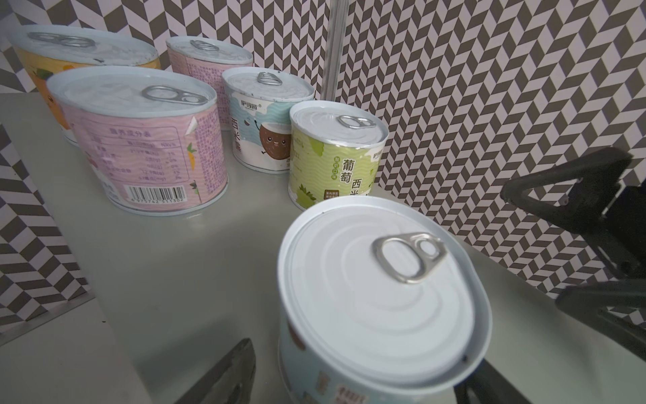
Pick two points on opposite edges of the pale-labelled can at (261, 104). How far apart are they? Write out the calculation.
Physical size ≈ 9.1 cm
Opposite edges: (241, 163), (273, 70)
Size in the image = sqrt((273 - 241)^2 + (163 - 70)^2) = 98 px
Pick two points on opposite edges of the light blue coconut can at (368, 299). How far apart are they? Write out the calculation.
Physical size ≈ 6.7 cm
Opposite edges: (281, 299), (487, 299)
Size in the image = 487 - 281 = 206 px
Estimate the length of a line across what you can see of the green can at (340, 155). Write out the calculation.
Physical size ≈ 6.6 cm
Opposite edges: (290, 154), (380, 156)
Size in the image = sqrt((380 - 290)^2 + (156 - 154)^2) = 90 px
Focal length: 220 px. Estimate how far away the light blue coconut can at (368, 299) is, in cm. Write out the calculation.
Distance from the camera = focal length * physical size / size in the image = 220 * 6.7 / 206 = 7.2 cm
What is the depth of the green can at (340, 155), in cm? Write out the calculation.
Distance from the camera = focal length * physical size / size in the image = 220 * 6.6 / 90 = 16.1 cm
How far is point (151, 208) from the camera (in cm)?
14.4
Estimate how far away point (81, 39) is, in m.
0.162
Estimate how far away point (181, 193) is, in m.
0.146
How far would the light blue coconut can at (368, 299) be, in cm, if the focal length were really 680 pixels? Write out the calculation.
Distance from the camera = focal length * physical size / size in the image = 680 * 6.7 / 206 = 22.1 cm
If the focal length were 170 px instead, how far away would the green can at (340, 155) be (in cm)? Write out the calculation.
Distance from the camera = focal length * physical size / size in the image = 170 * 6.6 / 90 = 12.5 cm
